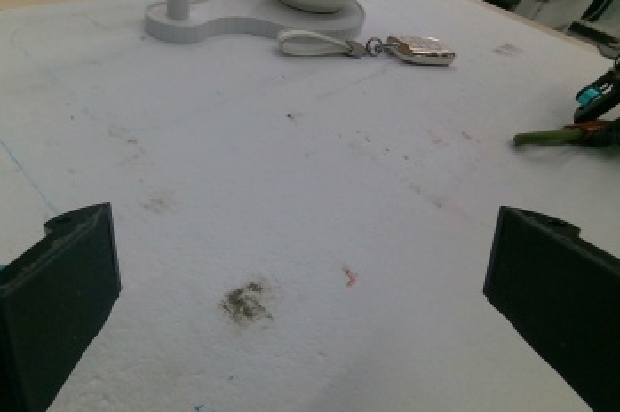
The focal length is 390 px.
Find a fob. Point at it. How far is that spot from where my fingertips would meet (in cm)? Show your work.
Where the fingertips would meet: at (296, 224), depth ≈ 11.4 cm
Fob: at (421, 50), depth ≈ 38.3 cm
Forward = object depth − fingertip depth = 38.3 − 11.4 = 26.9 cm
Right of the fingertips ≈ 14.9 cm
Down from the fingertips ≈ -15.5 cm
Distance = √(forward² + right² + down²) = √(26.9² + 14.9² + (-15.5)²) = 34.4 cm
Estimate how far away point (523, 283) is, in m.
0.083
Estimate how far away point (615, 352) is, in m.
0.064
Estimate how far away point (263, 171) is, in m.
0.243
